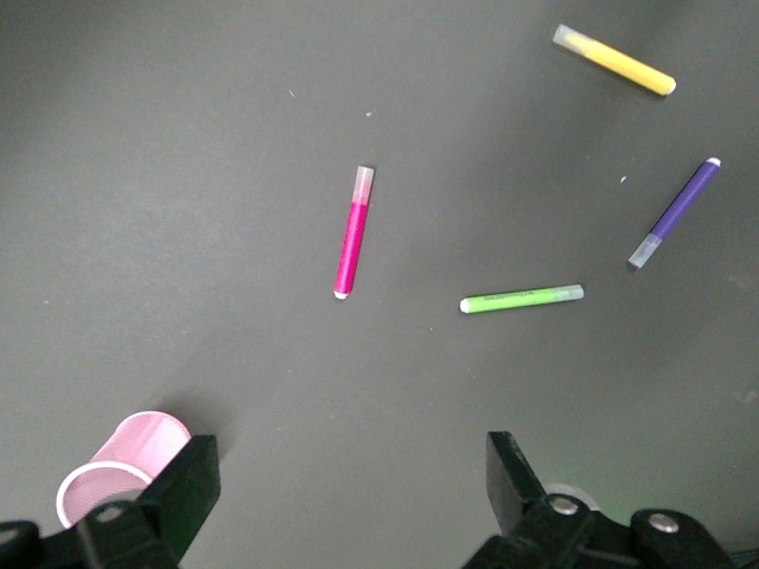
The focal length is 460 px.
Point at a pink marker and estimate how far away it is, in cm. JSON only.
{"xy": [357, 213], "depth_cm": 45.4}
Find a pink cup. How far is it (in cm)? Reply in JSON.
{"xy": [148, 438], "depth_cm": 45.5}
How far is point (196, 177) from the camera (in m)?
0.440
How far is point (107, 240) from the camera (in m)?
0.446
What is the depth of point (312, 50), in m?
0.422
